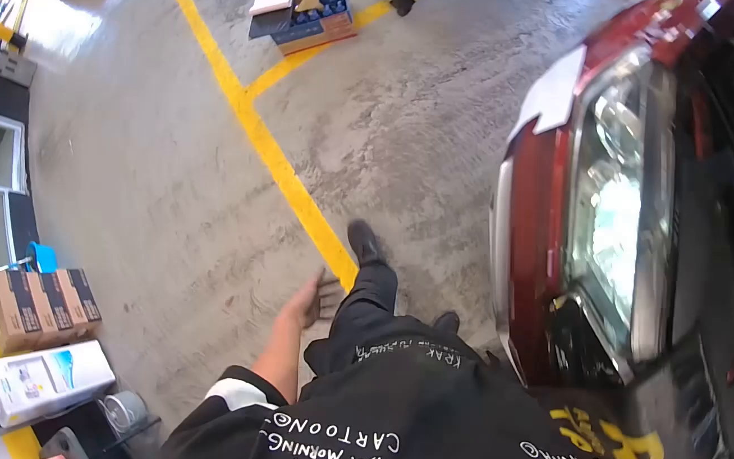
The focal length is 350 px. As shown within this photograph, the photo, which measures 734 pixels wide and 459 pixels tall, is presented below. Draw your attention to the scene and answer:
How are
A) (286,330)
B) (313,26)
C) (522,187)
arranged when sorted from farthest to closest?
1. (313,26)
2. (522,187)
3. (286,330)

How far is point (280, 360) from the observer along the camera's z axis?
51.8 cm

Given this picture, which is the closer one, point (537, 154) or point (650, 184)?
point (650, 184)

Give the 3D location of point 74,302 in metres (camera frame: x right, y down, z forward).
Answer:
(-1.922, 0.442, 1.615)

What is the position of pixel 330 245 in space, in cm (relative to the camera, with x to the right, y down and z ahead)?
(-15.9, 7.0, 149.3)

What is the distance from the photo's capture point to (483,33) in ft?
4.96

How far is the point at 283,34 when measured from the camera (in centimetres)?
143.5

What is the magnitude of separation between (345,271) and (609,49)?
1241 millimetres

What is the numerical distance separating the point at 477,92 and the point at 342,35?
73.7 cm

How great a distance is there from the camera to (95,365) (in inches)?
63.22

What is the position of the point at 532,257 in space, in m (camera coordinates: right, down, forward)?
(0.326, 0.052, 0.626)

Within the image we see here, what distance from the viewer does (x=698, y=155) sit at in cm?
32.0

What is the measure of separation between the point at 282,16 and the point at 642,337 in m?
1.82

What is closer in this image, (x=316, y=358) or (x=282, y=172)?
(x=316, y=358)

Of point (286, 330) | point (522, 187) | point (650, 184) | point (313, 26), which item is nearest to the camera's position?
point (650, 184)

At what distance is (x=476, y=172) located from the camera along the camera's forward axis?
1.45 metres

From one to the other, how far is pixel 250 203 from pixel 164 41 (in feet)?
4.78

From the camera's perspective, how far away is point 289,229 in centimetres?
157.7

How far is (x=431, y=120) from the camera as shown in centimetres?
149.6

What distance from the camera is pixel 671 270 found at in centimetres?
32.8

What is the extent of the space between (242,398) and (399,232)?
3.935 feet

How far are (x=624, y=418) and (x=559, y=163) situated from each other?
1.480 ft
